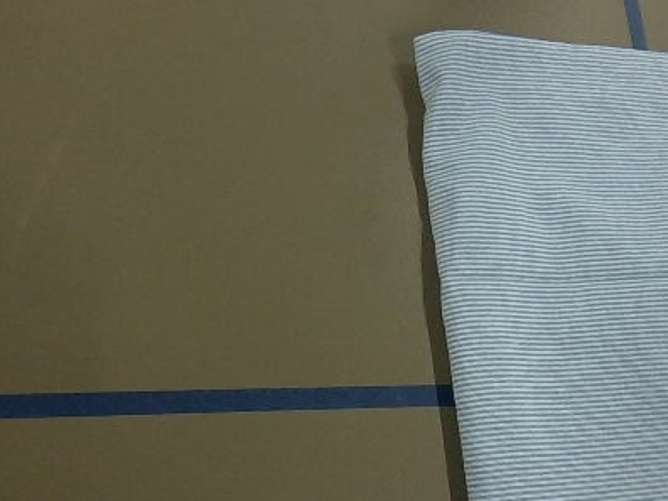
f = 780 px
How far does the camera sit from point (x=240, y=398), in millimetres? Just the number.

342

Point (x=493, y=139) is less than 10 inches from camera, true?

No

